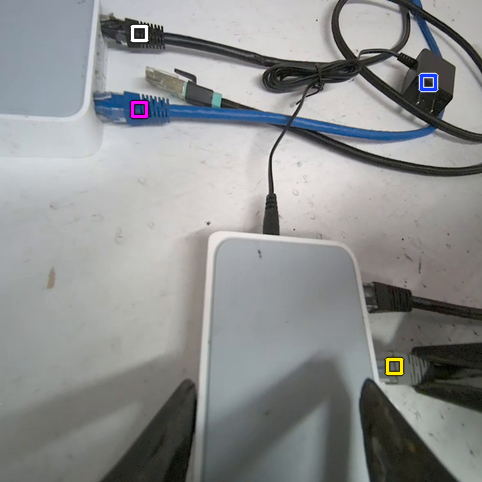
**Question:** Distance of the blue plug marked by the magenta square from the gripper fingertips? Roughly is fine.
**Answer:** Estimated at 5 inches.

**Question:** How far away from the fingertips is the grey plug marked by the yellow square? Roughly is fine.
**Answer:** About 2 inches.

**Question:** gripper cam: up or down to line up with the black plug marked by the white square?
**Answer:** Up.

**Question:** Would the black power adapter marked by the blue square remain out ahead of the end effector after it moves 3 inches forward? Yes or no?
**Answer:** yes

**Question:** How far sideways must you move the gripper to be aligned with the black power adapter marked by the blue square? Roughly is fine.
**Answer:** Just about 5 inches to the right.

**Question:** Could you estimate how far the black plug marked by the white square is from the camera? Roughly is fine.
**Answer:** 6 inches from the camera.

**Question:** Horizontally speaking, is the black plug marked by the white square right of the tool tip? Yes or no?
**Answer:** no

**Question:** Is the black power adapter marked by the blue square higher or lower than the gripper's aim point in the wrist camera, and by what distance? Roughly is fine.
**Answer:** Around 4 inches up, I think.

